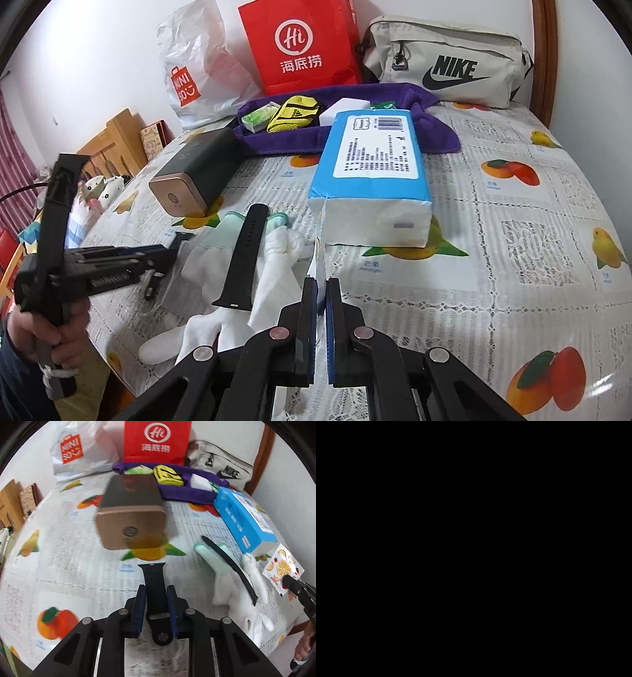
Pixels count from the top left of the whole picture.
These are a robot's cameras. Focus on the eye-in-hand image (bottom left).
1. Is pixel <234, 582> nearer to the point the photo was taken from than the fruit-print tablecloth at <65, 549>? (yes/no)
yes
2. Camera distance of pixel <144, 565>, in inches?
5.9
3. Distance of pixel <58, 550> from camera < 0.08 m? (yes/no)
no
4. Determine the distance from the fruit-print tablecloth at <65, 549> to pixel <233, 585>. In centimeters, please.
23.6
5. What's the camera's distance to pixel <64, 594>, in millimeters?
113
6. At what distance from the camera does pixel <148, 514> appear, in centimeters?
12.1
